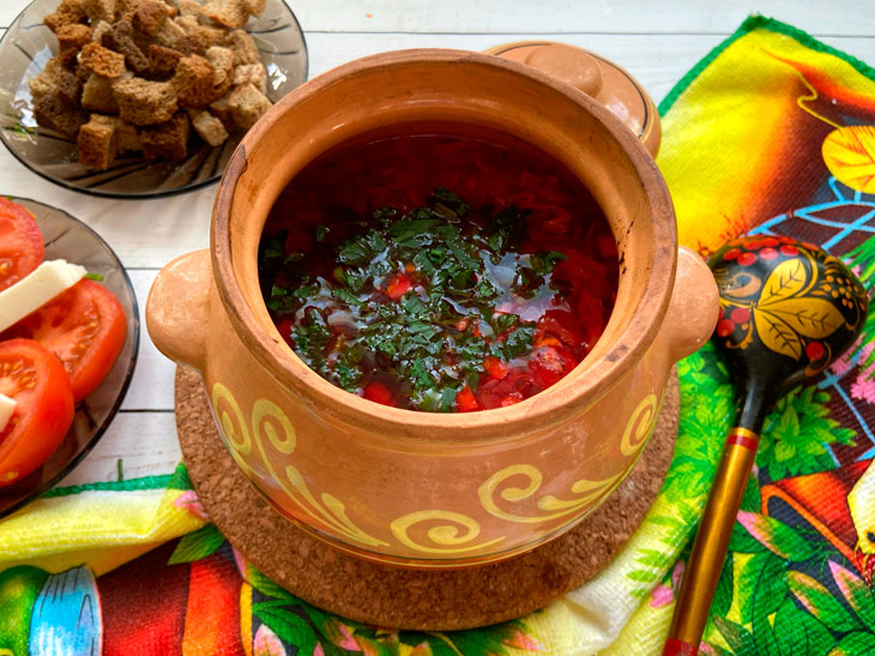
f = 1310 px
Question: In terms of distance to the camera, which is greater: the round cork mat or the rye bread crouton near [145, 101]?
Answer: the rye bread crouton

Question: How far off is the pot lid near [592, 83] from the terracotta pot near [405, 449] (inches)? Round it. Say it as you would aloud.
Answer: nine inches

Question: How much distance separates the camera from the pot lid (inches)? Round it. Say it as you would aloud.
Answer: twenty-three inches

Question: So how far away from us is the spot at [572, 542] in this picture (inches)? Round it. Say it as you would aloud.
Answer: twenty-two inches

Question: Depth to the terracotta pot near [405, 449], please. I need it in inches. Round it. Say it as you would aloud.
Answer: seventeen inches

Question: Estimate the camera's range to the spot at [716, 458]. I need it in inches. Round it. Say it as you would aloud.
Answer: twenty-three inches

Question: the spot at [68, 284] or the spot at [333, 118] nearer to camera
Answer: the spot at [333, 118]

